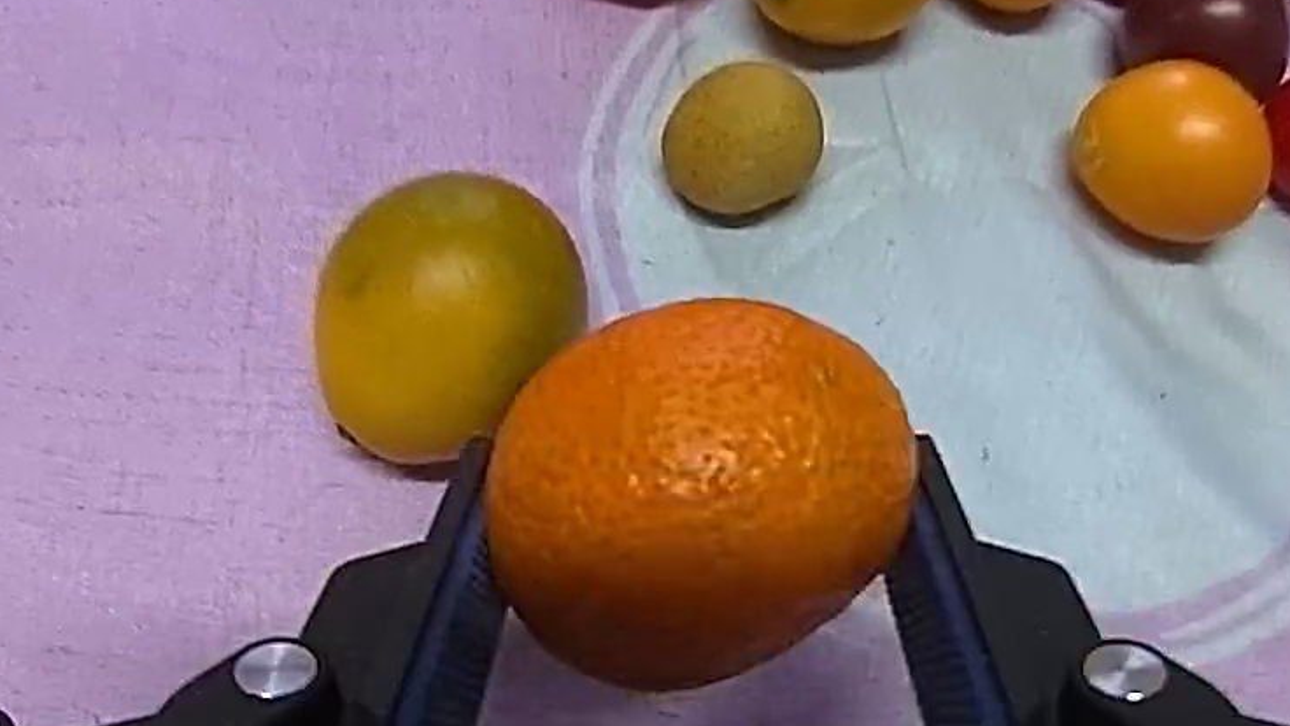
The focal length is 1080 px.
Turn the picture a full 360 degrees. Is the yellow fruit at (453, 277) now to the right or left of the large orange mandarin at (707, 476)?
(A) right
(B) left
B

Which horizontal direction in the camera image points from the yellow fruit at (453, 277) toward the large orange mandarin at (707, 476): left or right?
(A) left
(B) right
B

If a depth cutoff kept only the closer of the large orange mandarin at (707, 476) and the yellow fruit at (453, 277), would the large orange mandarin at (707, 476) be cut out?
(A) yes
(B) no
B

